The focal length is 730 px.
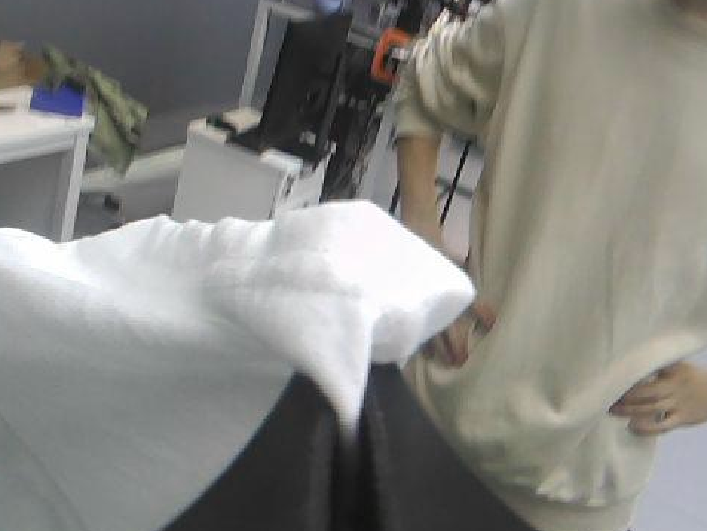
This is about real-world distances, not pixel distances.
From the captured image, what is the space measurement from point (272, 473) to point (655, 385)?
85.1 cm

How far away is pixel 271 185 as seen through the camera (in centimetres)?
224.4

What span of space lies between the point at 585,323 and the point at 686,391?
139 millimetres

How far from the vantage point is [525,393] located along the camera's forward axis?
898mm

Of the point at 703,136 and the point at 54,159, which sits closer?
the point at 703,136

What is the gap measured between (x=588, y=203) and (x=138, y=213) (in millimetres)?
2162

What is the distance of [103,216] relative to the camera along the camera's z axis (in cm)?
263.5

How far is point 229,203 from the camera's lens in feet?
7.637

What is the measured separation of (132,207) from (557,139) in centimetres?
219.2

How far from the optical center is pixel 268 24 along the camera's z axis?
2820 millimetres

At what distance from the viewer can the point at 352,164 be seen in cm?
285.1

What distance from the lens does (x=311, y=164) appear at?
2.324 metres

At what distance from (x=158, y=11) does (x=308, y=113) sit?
0.912 metres

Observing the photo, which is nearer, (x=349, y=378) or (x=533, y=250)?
(x=349, y=378)

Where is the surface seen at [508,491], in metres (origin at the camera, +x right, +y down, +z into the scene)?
(0.198, 0.287, 0.976)

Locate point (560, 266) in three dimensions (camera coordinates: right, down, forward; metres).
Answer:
(0.232, 0.001, 0.830)

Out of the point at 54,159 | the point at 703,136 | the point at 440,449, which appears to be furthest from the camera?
the point at 54,159

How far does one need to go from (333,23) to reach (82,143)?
0.815m

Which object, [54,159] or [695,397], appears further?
[54,159]

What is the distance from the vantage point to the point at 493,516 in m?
0.076

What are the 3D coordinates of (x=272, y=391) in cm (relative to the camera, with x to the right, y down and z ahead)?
(-1.6, 2.5, 14.6)

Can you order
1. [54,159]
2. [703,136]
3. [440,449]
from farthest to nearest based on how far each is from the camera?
[54,159] > [703,136] > [440,449]

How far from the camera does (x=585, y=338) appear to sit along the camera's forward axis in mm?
841
